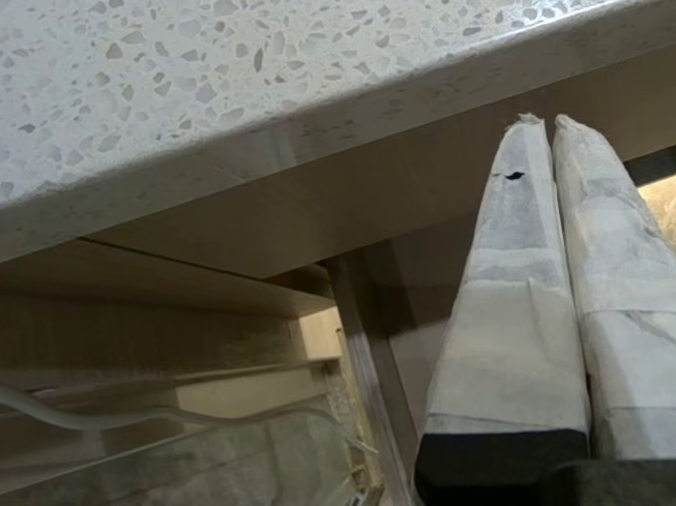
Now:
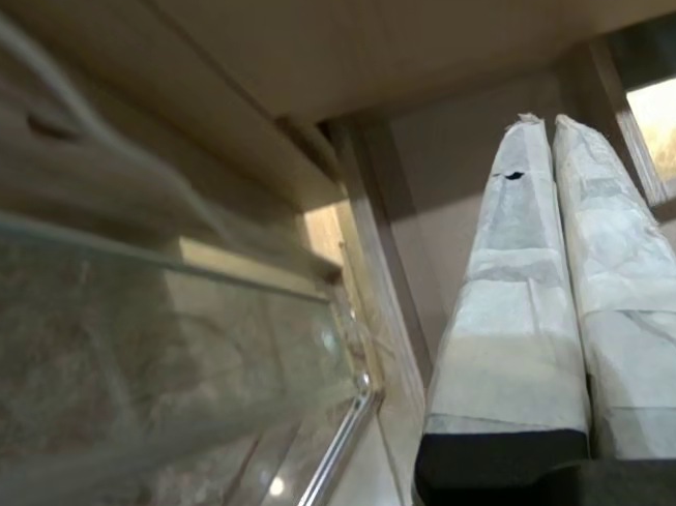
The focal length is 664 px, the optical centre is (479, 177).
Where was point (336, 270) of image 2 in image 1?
[333, 362]
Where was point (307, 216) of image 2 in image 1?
[302, 320]
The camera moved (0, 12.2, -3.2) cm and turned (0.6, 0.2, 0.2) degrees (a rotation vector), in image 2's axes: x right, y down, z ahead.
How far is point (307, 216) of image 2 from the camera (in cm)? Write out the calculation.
Match in image 1: (302, 320)
Lens distortion: small
Corrected for the turn = (302, 320) rotated by (-0.6, -0.2, -0.2) degrees = (300, 328)
Disparity in y = 328 - 216 = 112 px
Pixels from centre = 328 - 177 = 151 px
Depth = (focal length * move down - pixels from centre * move ahead) / disparity = (664 * 12.2 - 151 * (-3.2)) / 112 = (8100.8 - (-483.2)) / 112 = 8584 / 112 = 76.6 cm
